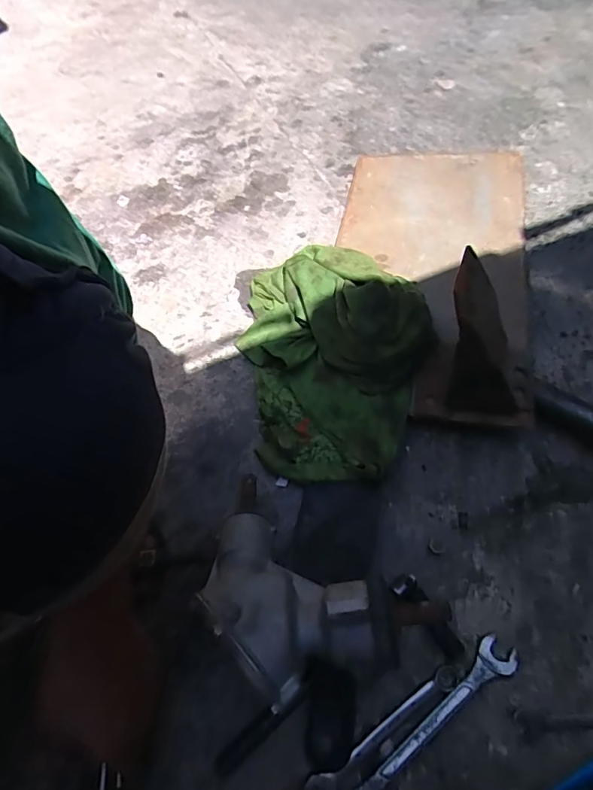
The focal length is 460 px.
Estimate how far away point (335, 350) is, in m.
0.506
